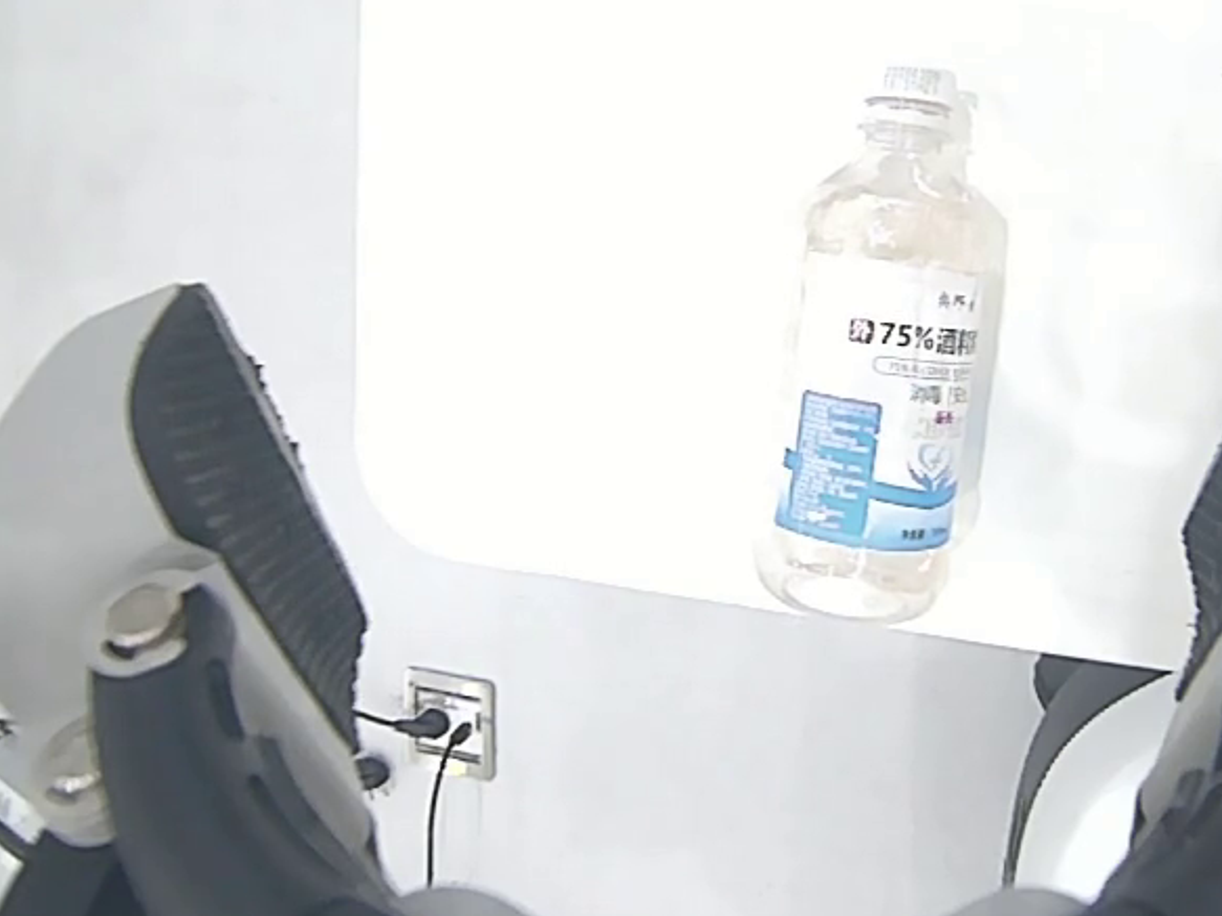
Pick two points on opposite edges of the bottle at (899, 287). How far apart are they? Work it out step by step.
Physical span: about 17.8 cm
Opposite edges: (851, 617), (931, 70)
Span in pixels = sqrt((931 - 851)^2 + (617 - 70)^2) = 553 px
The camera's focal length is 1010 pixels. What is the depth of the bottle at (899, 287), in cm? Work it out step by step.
Depth = focal length * physical span / span in pixels = 1010 * 17.8 / 553 = 32.5 cm
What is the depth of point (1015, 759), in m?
0.96
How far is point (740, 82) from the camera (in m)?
0.38
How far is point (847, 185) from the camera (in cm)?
32.7
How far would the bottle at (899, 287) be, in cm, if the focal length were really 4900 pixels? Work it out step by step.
Depth = focal length * physical span / span in pixels = 4900 * 17.8 / 553 = 157.7 cm
